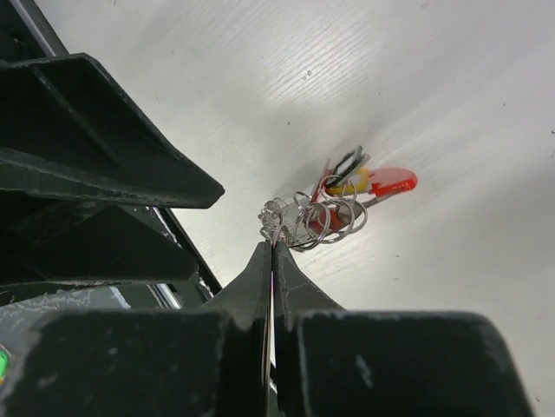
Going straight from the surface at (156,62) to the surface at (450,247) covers 300 mm.
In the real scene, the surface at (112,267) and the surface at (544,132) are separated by 274 mm, point to point.
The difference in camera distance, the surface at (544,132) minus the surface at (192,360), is 192 mm.
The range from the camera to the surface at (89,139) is 122 mm.
